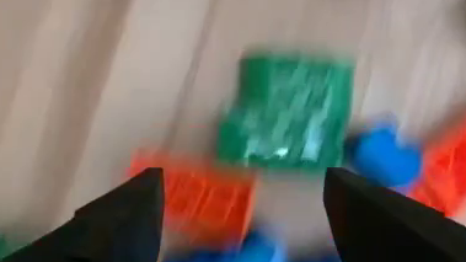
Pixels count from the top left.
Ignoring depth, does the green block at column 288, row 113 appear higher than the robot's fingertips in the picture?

Yep.

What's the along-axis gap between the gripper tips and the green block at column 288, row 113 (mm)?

Roughly 89 millimeters ahead of the tips.

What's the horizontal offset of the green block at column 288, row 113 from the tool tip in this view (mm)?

Roughly 27 millimeters to the right for the green block at column 288, row 113.

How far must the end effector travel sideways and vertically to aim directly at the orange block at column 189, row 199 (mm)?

Translate 21 millimeters to the left and 49 millimeters down.

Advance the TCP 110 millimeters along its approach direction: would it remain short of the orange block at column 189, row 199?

nope

